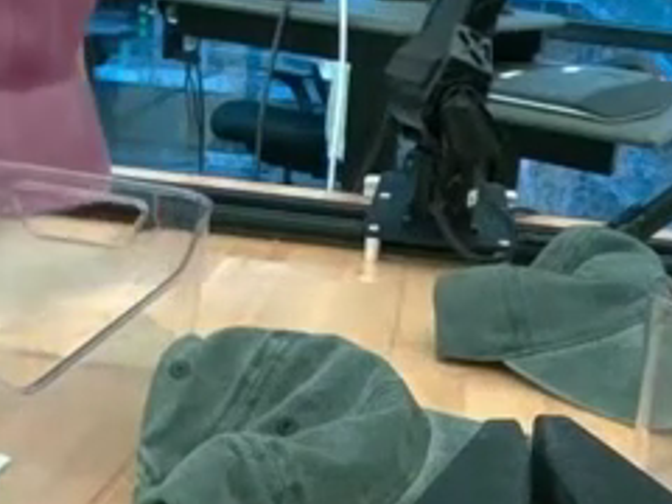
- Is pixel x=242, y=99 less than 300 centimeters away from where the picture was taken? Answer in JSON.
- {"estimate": true}
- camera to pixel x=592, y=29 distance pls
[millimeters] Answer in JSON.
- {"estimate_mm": 2563}
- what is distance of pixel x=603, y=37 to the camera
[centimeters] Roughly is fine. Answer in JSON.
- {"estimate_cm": 257}
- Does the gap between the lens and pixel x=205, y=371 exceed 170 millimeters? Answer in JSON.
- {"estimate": true}
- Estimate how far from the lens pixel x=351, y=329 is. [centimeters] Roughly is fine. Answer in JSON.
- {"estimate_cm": 60}
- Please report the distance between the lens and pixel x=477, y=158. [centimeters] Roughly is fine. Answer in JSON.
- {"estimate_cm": 73}
